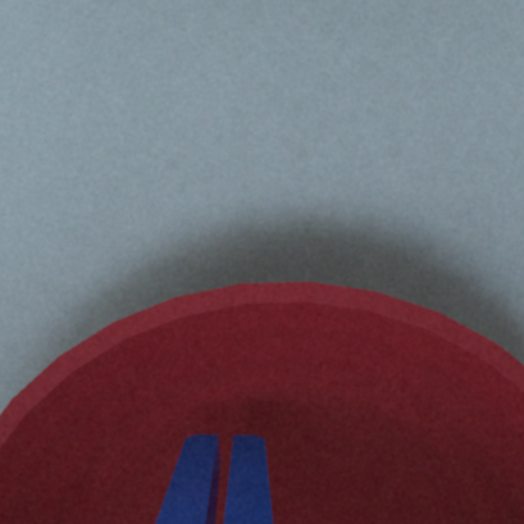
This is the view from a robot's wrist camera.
How far in the gripper's pointing direction does the spot at column 187, row 4 lie beyond the fingertips? I need it in mm. Digits only.

47

Please report the left/right offset of the bowl @ column 372, row 499 from the gripper. I need it in mm. Digits only. Positive means right.

25

whats the distance gripper tips -> the spot at column 352, row 101
I need it in mm. Digits only.

61

Where's the spot at column 72, row 39 relative to the claw, left or right?

left

What's the lateral misalignment of the spot at column 187, row 4 relative to the jaws? I need it in mm. Digits only. Count right as positive.

-7

After going 92 millimetres forward, am I still short of the spot at column 72, row 39? Write 1 for yes and 0 for no.

0

